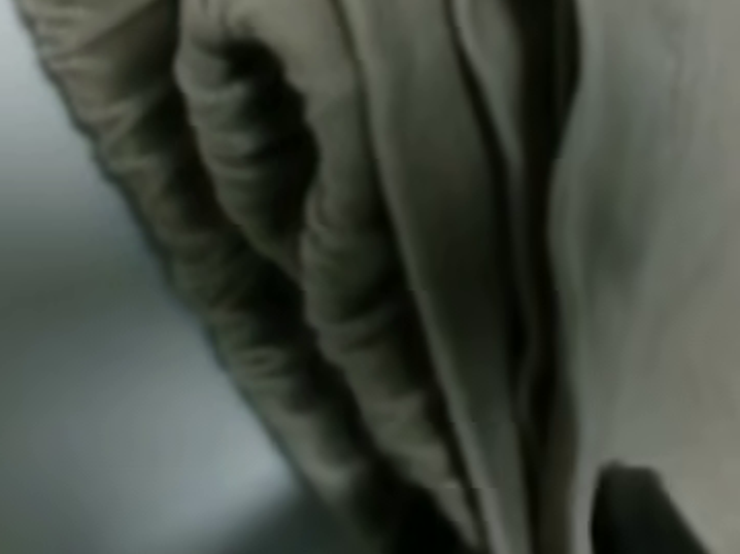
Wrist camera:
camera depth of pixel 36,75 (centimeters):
9.7
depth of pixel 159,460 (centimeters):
10.4
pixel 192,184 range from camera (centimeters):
10.1
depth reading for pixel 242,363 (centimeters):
10.6
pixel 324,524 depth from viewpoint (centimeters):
11.5
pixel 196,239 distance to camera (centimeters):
10.2
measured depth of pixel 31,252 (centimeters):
9.6
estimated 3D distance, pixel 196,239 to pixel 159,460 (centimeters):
1.8
